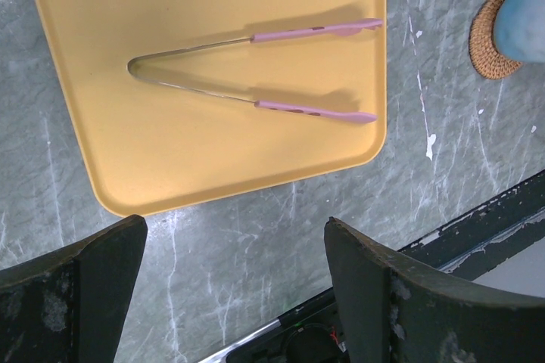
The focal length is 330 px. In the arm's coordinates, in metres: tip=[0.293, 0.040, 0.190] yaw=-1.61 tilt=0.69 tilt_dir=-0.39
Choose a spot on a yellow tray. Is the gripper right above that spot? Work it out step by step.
Yellow tray: pixel (182, 147)
Where the gripper would land: (189, 156)
Gap right in the image: about -0.007 m
Gap up in the image: about 0.009 m
Image right, in the arm's axes = (cos(yaw), sin(yaw)) = (cos(-1.61), sin(-1.61)) = (-0.039, -0.999)
Image up, in the arm's axes = (-sin(yaw), cos(yaw)) = (0.999, -0.039)
Move = gap right * image right + gap up * image up = -0.007 * (-0.039, -0.999) + 0.009 * (0.999, -0.039) = (0.009, 0.007) m
Goal = tip + move = (0.293, 0.040) + (0.009, 0.007) = (0.302, 0.047) m
Length of the move = sqrt(0.009^2 + 0.007^2) = 0.011 m
Lined up (within 0.02 m)? 0.011 < 0.02, so yes
